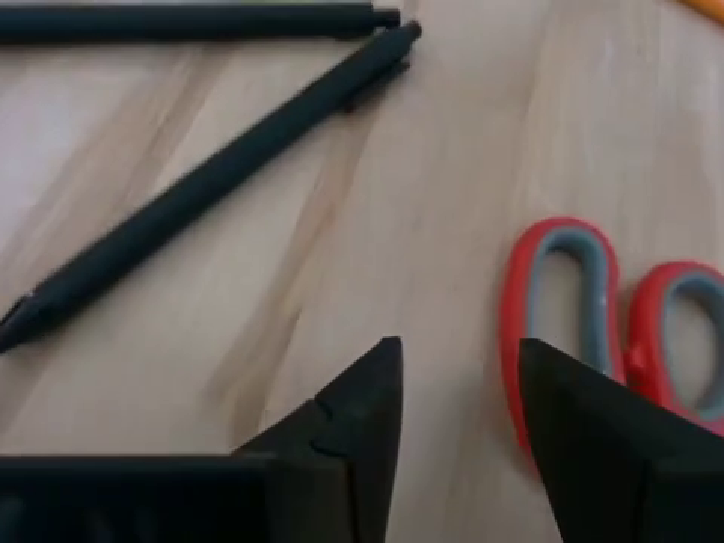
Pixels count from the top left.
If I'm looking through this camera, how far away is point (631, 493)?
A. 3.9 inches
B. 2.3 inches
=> B
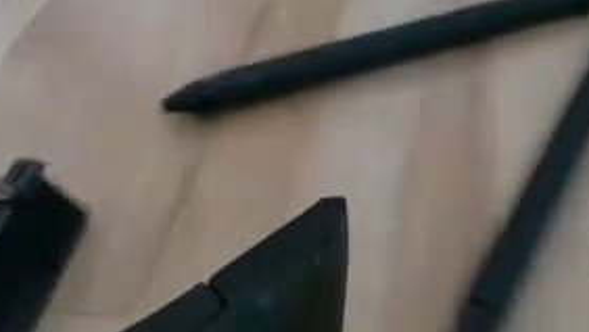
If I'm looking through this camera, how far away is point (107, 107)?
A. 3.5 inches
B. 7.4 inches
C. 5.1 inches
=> B
